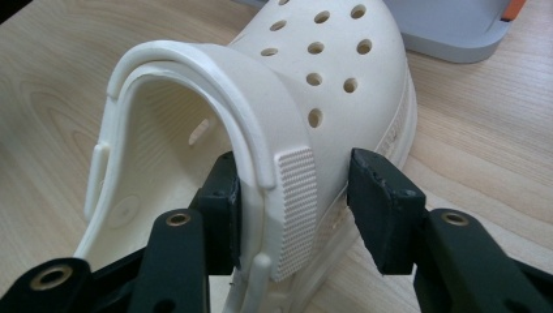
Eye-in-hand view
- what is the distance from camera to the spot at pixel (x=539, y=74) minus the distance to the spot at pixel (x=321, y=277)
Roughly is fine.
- 0.03 meters
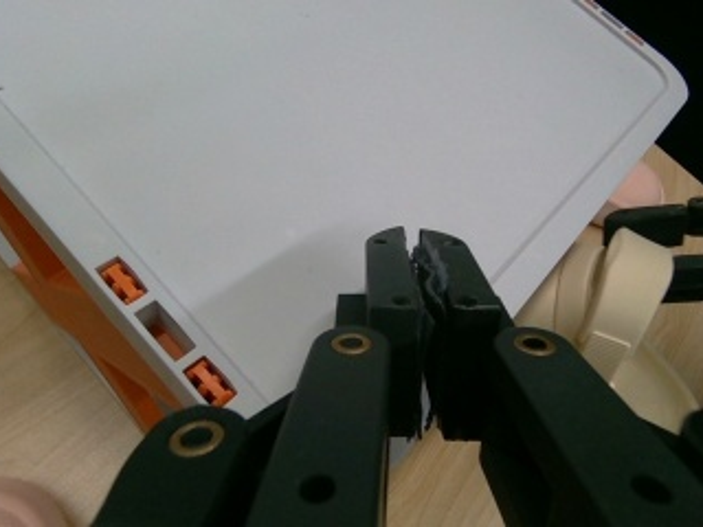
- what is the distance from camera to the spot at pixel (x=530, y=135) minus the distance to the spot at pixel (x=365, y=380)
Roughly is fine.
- 0.09 meters
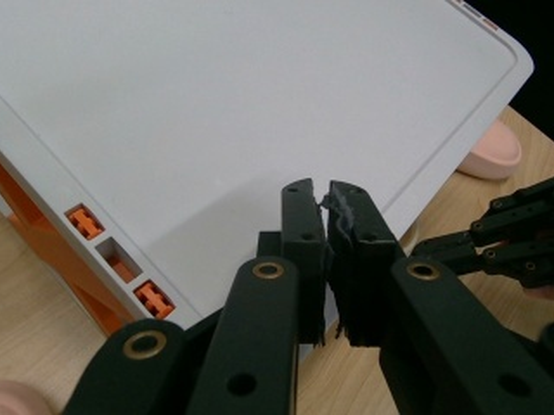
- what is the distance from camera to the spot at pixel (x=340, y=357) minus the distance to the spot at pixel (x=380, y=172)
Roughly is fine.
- 0.14 meters
